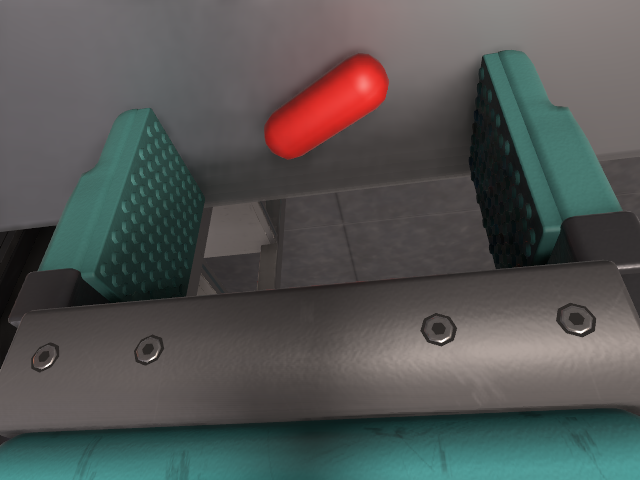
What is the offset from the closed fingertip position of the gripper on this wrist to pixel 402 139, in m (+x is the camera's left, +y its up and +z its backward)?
(-0.023, 0.000, -0.001)

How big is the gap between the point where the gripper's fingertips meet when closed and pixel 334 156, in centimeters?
0.9

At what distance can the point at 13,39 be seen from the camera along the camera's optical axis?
0.343ft

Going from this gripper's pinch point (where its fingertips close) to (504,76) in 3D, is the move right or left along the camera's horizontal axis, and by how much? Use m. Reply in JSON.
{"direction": "right", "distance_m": 0.041}

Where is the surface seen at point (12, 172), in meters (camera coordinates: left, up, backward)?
(0.096, 0.021, -0.141)

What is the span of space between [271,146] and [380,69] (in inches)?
1.29

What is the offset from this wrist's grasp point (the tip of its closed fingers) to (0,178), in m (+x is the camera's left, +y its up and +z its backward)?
(0.101, -0.010, -0.015)

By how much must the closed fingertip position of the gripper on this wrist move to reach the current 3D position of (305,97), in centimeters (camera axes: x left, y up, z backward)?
(0.4, 0.5, 2.0)

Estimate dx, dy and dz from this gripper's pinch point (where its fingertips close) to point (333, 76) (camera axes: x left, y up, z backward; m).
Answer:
(-0.003, 0.008, 0.025)

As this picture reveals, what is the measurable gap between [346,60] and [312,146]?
22 millimetres

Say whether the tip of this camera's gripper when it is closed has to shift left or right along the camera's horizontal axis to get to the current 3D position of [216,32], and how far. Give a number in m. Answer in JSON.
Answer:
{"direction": "left", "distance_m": 0.024}

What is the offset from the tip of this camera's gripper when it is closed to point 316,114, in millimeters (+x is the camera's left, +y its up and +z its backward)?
(1, 1, 22)

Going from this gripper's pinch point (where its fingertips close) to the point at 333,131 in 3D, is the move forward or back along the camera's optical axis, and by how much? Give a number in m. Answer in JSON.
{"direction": "back", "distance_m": 0.018}

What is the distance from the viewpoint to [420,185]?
1.404m

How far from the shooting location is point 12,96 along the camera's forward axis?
4.63 inches

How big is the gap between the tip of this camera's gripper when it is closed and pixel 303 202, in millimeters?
1352

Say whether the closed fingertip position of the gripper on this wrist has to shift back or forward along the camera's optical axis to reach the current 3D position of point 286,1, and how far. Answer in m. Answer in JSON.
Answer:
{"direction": "back", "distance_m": 0.031}

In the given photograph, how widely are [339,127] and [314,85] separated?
0.011 m

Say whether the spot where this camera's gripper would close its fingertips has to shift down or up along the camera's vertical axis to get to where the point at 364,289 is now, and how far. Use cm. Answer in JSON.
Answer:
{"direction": "down", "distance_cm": 3.6}

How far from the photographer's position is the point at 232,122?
0.124m
